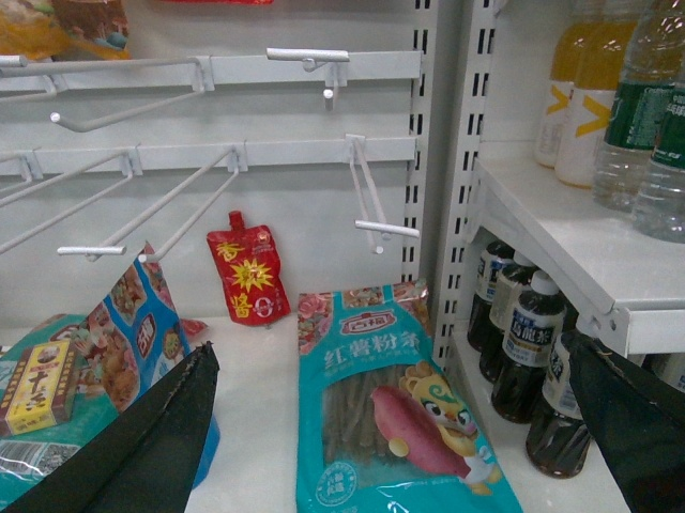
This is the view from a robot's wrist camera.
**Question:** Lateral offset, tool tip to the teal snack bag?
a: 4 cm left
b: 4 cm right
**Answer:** b: 4 cm right

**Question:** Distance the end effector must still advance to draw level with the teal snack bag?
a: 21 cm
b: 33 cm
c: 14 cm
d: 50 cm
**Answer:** a: 21 cm

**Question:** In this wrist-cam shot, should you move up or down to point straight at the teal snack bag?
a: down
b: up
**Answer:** a: down

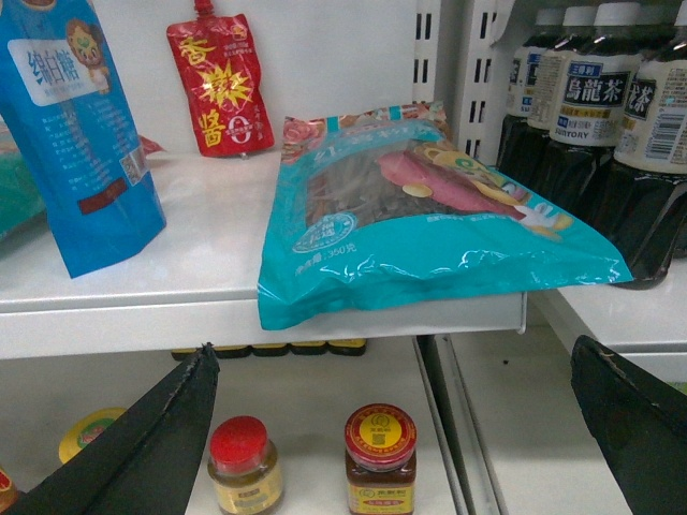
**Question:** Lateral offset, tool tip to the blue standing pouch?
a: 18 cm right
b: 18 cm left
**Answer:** b: 18 cm left

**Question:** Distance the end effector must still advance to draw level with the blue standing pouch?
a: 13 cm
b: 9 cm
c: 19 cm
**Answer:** c: 19 cm

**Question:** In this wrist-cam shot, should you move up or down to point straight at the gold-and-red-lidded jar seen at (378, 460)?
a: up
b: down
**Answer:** b: down

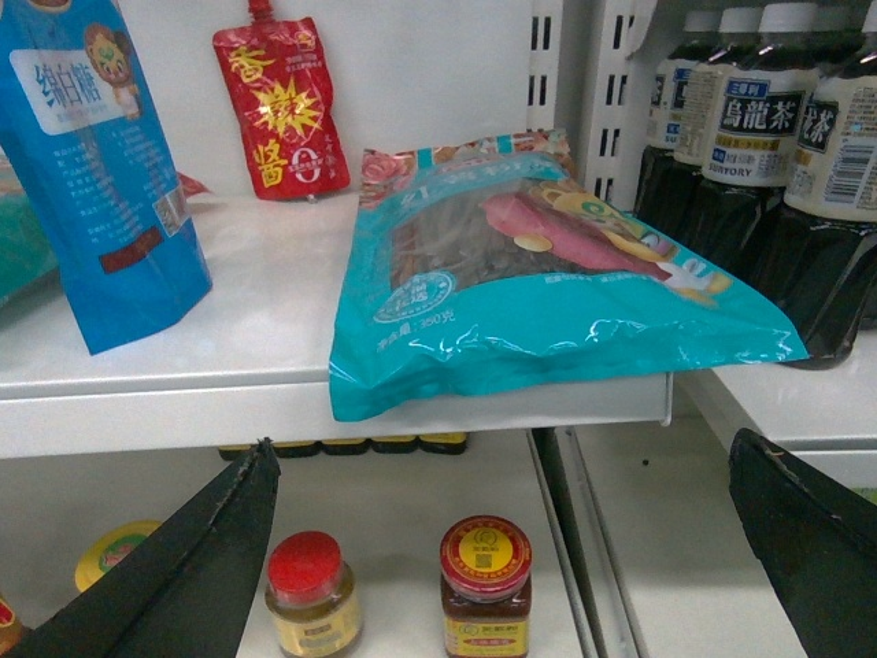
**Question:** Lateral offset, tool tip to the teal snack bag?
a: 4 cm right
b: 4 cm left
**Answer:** a: 4 cm right

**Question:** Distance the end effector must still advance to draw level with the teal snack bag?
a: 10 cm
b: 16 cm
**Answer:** b: 16 cm

